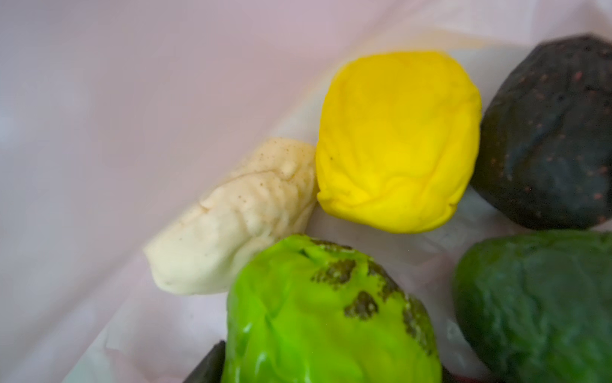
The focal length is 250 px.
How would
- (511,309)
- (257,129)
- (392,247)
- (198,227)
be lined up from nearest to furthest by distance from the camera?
(511,309) → (198,227) → (392,247) → (257,129)

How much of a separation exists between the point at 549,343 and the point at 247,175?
0.353 feet

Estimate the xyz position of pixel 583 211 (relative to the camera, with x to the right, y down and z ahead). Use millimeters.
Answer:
(86, 6, 74)

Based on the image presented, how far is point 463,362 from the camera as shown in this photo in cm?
10.3

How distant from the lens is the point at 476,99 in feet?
0.265

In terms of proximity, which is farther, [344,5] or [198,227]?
[344,5]

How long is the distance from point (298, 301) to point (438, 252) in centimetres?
8.6

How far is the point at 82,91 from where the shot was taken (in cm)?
24.0

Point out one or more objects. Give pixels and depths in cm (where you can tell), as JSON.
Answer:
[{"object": "dark avocado", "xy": [567, 137], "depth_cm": 7.5}, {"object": "yellow lemon", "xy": [395, 142], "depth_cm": 7.7}, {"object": "bright green lime", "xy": [328, 333]}]

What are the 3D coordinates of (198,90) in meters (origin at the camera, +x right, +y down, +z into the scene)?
(-0.078, -0.068, 0.196)

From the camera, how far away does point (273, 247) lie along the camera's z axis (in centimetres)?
8.3

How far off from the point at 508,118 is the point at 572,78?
0.81 inches

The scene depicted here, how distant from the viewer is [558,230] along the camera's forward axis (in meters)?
0.081

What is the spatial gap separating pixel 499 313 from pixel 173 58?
0.252m

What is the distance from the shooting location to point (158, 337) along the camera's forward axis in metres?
0.154

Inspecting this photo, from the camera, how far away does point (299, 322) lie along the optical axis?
0.195 feet

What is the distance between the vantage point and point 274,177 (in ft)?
0.344

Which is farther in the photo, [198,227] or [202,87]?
[202,87]
